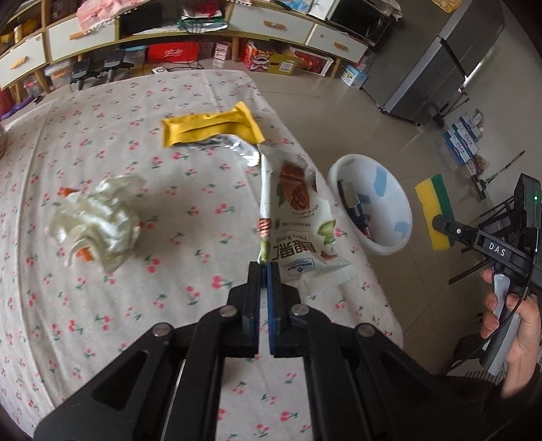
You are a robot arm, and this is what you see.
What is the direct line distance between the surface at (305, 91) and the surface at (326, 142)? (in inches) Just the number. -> 16.5
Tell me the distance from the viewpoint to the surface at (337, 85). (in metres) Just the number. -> 1.251
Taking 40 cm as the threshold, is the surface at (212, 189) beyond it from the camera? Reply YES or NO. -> NO
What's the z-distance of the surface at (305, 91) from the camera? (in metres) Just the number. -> 1.027
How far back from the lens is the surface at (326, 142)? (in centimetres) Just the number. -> 85.7
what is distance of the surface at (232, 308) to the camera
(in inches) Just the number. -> 3.0
